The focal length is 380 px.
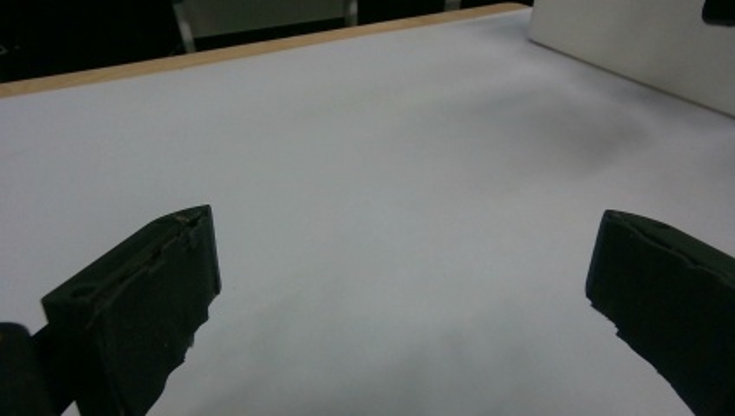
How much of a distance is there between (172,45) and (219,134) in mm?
1525

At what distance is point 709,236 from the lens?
0.718ft

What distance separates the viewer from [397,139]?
28.7 cm

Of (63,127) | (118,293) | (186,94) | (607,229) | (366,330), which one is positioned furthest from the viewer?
(186,94)

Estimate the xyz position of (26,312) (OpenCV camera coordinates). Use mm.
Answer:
(-154, 47, 168)

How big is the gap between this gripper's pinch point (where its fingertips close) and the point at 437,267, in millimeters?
89

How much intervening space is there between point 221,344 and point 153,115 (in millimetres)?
227

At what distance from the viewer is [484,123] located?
30.9cm

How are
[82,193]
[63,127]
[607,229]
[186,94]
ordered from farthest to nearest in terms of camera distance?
[186,94], [63,127], [82,193], [607,229]

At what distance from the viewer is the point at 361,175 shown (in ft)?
0.825

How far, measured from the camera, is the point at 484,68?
39.6 cm

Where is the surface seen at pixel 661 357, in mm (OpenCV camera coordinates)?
(58, 30, 74)

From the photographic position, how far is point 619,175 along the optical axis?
26.0 centimetres

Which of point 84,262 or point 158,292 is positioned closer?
point 158,292

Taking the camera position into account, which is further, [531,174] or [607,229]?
[531,174]

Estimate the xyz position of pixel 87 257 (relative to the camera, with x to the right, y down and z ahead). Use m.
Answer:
(-0.145, 0.025, 0.193)

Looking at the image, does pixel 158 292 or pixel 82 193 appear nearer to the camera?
pixel 158 292

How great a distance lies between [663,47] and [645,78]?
0.030 m

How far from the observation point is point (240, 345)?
0.160m

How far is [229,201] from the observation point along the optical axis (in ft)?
0.752

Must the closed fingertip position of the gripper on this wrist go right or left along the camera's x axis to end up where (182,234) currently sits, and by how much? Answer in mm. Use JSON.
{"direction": "left", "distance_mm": 47}

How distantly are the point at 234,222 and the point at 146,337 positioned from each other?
0.156 meters

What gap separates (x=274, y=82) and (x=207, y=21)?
145.0 cm

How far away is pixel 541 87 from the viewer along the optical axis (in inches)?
14.37

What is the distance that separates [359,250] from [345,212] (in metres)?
0.031

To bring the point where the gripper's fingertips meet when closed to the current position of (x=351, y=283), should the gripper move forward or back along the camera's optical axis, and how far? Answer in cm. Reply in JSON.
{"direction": "forward", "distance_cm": 7.3}

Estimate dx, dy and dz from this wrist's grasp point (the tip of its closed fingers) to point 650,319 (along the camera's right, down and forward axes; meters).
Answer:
(0.048, 0.015, -0.038)
